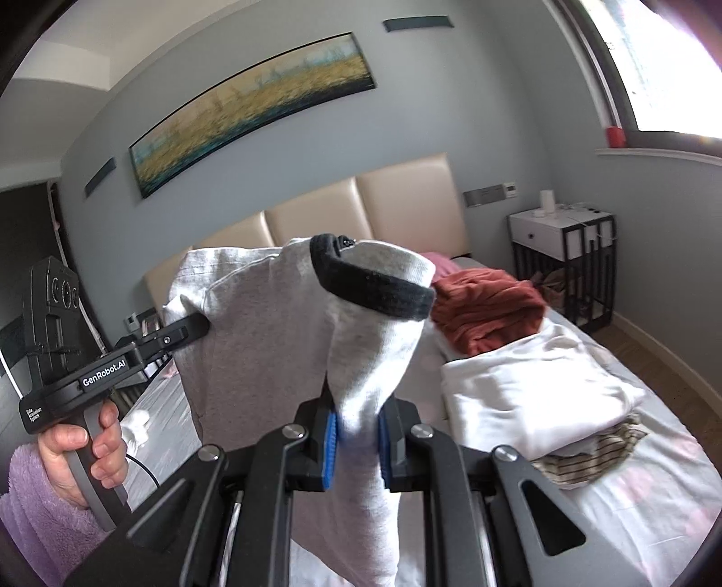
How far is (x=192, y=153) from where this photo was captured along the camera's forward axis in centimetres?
116.0

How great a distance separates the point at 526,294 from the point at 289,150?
1242 millimetres

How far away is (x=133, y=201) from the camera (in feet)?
4.045

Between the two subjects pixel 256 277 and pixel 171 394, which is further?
pixel 171 394

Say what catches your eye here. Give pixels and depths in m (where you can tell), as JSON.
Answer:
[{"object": "black band", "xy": [374, 289]}, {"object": "grey garment", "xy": [280, 342]}, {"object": "purple fleece sleeve", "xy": [35, 519]}, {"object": "white nightstand", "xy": [560, 244], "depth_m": 0.924}]

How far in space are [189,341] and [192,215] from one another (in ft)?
4.799

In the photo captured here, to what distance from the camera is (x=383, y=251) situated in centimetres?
9.4

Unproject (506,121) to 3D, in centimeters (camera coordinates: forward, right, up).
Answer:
(113.3, 83.5, 102.6)

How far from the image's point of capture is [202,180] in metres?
1.228

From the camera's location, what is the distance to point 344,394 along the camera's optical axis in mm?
91

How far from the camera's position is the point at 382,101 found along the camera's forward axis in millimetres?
1117

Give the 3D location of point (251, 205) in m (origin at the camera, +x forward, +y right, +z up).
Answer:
(1.292, -0.546, 0.509)

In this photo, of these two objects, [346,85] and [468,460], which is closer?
[468,460]

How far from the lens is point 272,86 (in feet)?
3.428

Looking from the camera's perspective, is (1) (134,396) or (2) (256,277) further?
(1) (134,396)

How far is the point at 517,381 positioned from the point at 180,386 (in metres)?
1.239

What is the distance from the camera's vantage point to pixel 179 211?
128.0cm

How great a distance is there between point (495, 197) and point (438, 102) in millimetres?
595
